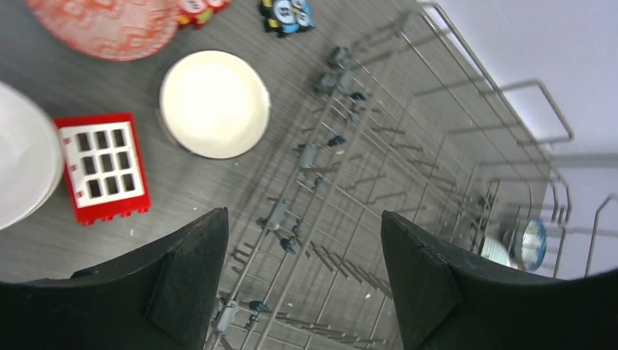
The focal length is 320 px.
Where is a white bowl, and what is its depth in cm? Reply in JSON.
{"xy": [213, 98], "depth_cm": 32.2}
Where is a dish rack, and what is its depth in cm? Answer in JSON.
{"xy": [425, 151], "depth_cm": 58.6}
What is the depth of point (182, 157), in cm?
36.4
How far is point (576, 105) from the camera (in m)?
0.678
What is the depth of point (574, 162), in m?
0.839
